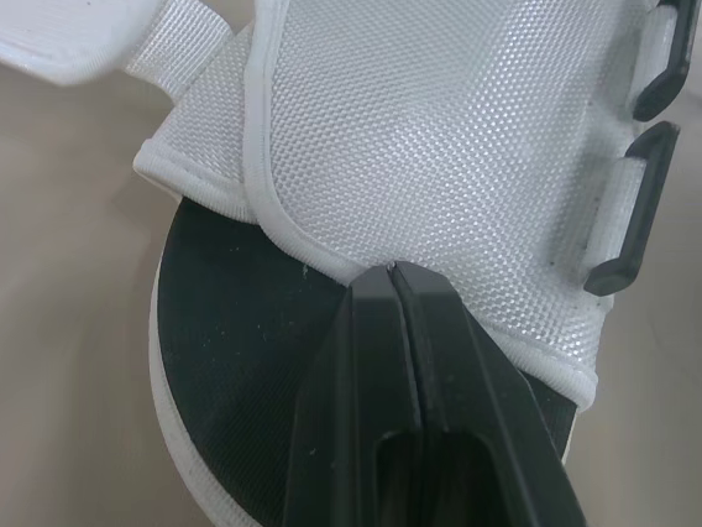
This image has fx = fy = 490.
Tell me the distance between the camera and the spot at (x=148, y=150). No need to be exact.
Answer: Its depth is about 11 centimetres.
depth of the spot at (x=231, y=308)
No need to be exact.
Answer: Depth: 10 centimetres.
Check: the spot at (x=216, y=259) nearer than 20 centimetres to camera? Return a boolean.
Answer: true
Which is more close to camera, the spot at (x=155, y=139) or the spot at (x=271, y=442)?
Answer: Closer: the spot at (x=271, y=442)
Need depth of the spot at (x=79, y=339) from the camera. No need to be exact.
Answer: Somewhere near 10 centimetres.
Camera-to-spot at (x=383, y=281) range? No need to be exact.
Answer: The depth is 8 centimetres.
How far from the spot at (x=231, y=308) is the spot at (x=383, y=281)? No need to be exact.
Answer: Straight line: 3 centimetres.
